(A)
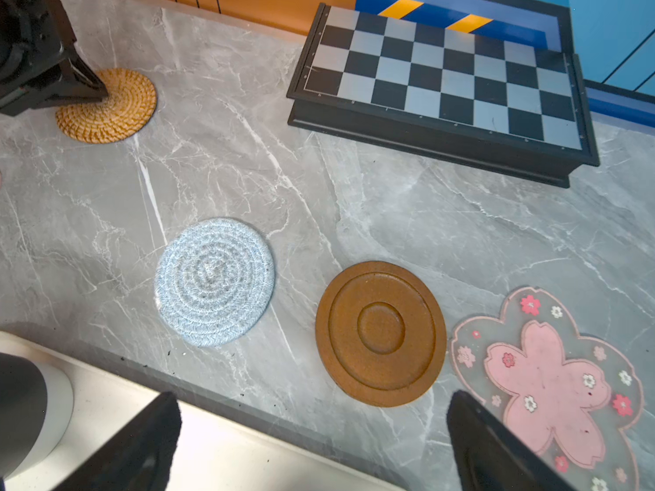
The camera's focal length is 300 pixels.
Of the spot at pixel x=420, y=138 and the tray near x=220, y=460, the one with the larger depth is the spot at pixel x=420, y=138.
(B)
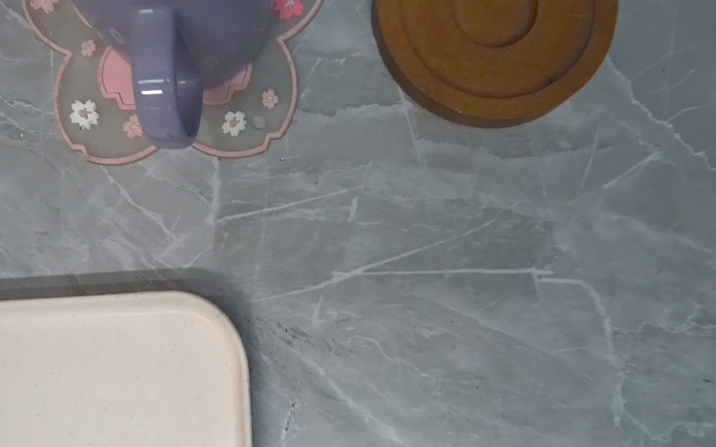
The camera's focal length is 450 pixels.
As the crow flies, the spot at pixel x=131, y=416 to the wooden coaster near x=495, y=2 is 25 cm.
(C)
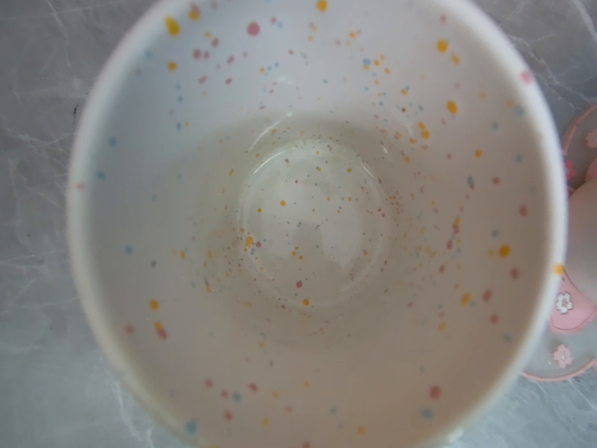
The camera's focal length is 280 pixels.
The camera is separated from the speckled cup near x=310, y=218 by 14 cm.
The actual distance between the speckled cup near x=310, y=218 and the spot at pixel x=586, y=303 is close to 16 cm.
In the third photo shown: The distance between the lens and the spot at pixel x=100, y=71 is 16 cm.
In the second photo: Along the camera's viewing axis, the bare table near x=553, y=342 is 22 cm out.
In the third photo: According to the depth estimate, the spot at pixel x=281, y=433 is 6 cm from the camera.
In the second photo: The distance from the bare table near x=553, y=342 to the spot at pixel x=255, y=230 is 14 cm.
